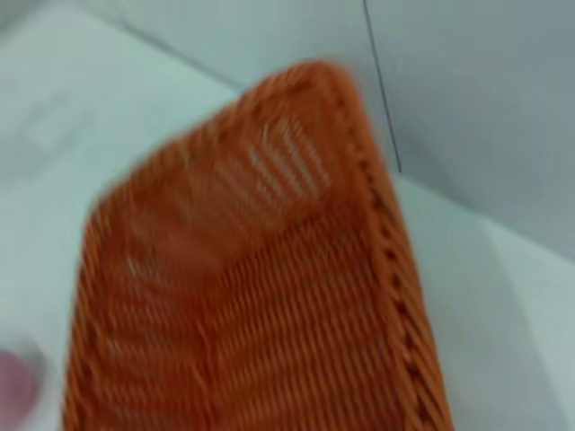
When you look at this photo, can you tell me which of the two, the surface at (438, 202) or the surface at (512, 345), is positioned farther away from the camera that took it?
=> the surface at (438, 202)
How far into the scene is the surface at (433, 211), counting from the camera?
=> ~489 mm
What's the distance from my viewpoint to the surface at (497, 285)?
=> ~433 mm
What's the range from the camera to the surface at (438, 243)?
=> ~469 mm
So how far is the surface at (501, 236) from the surface at (438, 202)?
=> ~64 mm
Between the surface at (433, 211) and the surface at (438, 243), how far is it?
=> ~34 mm
